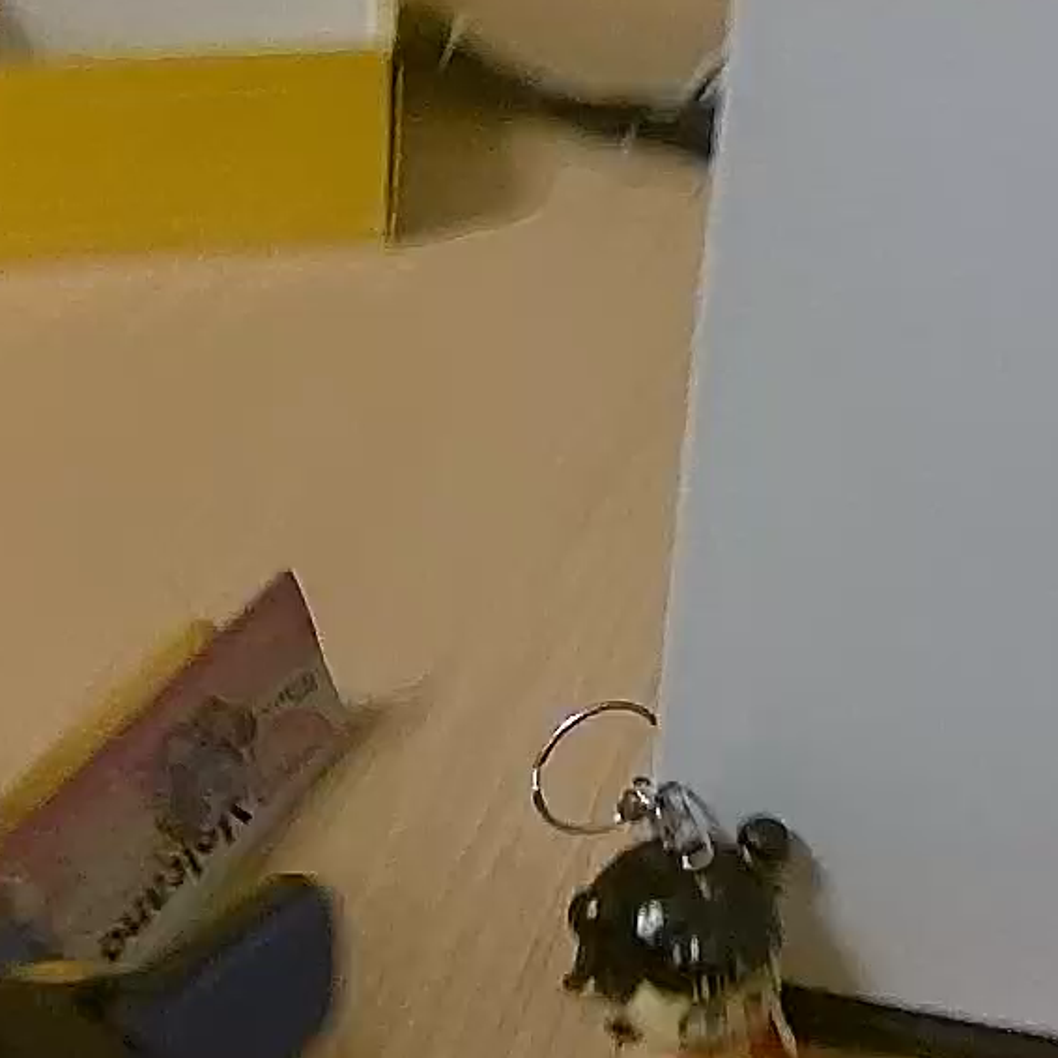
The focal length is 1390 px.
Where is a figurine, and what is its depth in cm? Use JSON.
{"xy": [675, 924], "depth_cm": 19.0}
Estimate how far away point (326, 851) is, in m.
0.260
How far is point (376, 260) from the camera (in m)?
0.470
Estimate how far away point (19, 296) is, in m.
0.436
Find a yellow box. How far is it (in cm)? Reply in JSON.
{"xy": [103, 98], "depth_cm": 42.5}
